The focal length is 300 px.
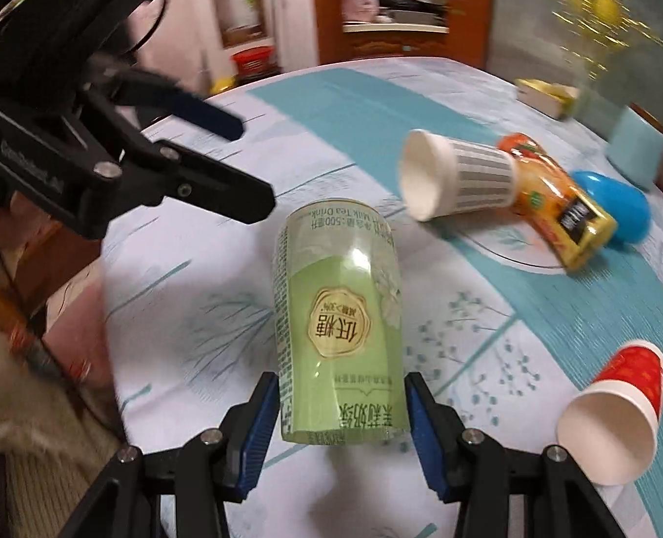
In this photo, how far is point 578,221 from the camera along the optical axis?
0.167 metres

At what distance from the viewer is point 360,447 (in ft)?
0.450

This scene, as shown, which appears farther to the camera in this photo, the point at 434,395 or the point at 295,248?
the point at 434,395

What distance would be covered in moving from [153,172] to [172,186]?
0.39 inches

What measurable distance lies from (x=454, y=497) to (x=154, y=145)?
13.3 centimetres

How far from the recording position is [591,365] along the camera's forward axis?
0.146 m

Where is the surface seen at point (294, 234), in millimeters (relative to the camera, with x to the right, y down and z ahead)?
(-16, -15, 128)

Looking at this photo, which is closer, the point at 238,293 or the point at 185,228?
the point at 238,293

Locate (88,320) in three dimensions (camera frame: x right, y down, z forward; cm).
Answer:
(-22.1, 3.9, 20.0)

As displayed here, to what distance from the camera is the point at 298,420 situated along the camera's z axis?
8.3 cm

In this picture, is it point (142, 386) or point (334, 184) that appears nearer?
point (142, 386)

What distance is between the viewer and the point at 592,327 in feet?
0.539

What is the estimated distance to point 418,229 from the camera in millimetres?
231

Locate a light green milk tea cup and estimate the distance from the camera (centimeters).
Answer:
[340,325], 9.7 centimeters

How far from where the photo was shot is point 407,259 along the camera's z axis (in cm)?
21.3

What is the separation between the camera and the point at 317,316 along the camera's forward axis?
10.1 centimetres

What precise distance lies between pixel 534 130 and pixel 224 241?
0.483m

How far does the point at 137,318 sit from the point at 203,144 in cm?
26.8
